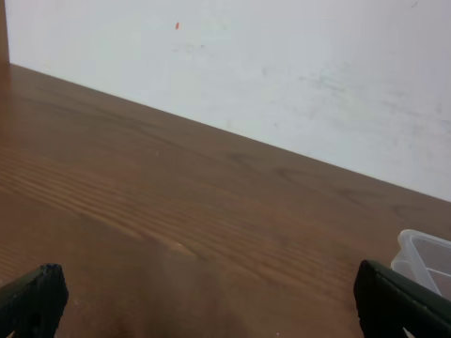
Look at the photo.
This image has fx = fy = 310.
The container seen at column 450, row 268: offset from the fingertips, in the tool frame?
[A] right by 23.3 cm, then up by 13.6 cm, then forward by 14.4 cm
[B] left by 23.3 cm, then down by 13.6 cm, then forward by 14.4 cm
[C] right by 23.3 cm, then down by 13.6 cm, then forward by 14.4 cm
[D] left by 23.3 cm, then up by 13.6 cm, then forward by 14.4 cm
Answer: C
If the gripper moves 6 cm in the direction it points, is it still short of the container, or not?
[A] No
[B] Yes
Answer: B
